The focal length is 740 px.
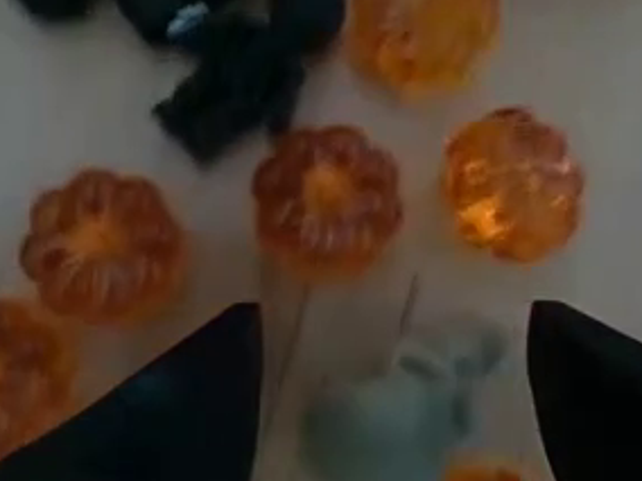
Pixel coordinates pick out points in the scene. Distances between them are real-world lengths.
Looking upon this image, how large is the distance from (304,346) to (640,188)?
62 mm

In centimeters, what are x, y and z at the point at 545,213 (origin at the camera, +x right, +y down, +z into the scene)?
(3.3, -0.4, 11.0)

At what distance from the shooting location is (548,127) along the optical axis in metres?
0.112

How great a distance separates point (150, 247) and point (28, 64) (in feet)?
0.119

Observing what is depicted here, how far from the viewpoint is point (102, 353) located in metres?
0.113

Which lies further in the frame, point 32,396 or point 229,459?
point 32,396

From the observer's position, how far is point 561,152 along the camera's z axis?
0.366 feet

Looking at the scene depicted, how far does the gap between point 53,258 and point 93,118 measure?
2.3 cm

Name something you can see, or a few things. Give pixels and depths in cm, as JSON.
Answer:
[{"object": "grey skull", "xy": [387, 427], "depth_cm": 10.9}, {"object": "orange pumpkins", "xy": [326, 202], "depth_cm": 11.2}]

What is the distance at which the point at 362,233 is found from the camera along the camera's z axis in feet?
0.369

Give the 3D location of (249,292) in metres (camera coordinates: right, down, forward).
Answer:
(-0.011, 0.008, 0.116)

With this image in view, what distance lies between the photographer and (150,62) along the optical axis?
0.385 feet

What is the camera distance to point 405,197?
119 mm

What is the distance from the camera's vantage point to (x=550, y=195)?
11.0cm

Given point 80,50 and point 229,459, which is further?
point 80,50

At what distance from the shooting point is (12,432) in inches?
4.22

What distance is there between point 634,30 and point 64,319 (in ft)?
0.343
